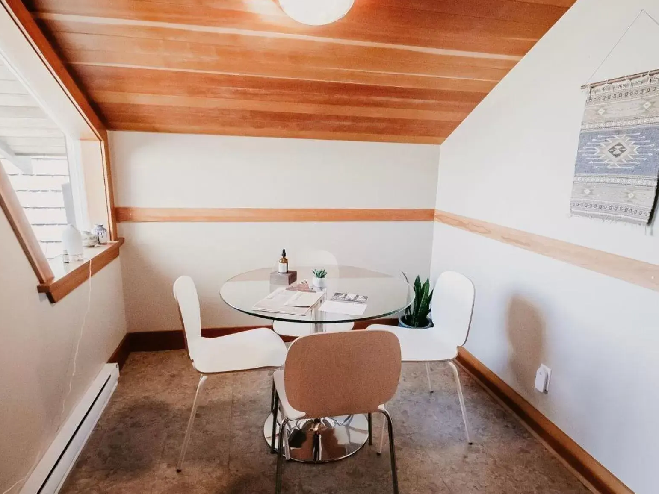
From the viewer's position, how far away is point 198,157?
9.21ft

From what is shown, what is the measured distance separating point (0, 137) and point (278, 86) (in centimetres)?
146

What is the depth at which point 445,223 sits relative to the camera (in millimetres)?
3094

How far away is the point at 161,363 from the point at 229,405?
0.80m

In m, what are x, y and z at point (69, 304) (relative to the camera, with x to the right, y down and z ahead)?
(-1.30, 0.29, 1.98)

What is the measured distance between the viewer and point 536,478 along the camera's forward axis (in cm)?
176

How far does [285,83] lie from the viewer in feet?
7.47

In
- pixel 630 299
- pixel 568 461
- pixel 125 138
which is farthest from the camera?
pixel 125 138

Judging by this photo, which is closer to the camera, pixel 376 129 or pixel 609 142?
pixel 609 142

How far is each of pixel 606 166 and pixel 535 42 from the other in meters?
0.86

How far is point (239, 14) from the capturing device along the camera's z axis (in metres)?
1.78

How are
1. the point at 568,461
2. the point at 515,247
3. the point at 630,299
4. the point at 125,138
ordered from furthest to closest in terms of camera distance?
1. the point at 125,138
2. the point at 515,247
3. the point at 568,461
4. the point at 630,299

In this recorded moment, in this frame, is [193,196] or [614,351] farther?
[193,196]

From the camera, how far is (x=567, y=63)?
1838 millimetres

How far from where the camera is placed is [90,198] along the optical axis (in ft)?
8.62

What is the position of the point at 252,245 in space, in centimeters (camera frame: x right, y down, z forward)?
(-59, 0, 301)

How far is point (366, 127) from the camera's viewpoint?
280cm

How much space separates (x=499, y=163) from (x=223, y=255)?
204cm

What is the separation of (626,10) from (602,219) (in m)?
0.84

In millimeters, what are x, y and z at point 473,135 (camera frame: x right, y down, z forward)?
(995, -764, 2672)

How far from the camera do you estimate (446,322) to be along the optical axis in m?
2.21

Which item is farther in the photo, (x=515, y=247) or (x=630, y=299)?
(x=515, y=247)

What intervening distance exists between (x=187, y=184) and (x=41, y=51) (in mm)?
1159
